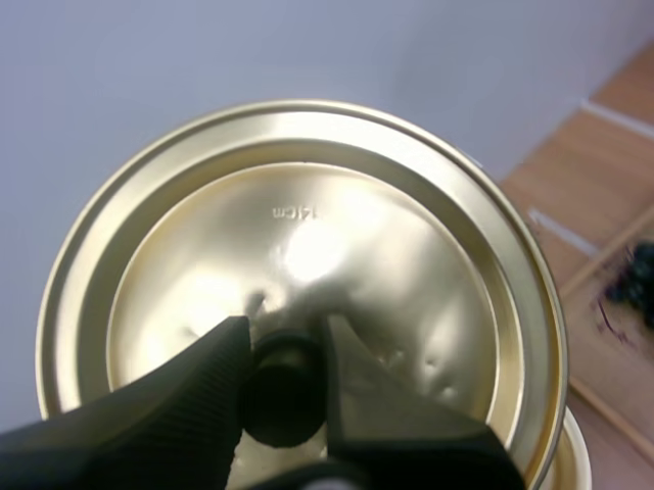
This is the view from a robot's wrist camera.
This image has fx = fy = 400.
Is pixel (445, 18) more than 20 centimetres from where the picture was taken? yes
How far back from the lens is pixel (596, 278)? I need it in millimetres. 409 millimetres
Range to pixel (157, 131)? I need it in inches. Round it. 9 inches
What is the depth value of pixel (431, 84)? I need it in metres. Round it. 0.33 metres
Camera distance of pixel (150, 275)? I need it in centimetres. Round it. 14 centimetres
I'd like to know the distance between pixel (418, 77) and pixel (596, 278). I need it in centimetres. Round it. 28 centimetres
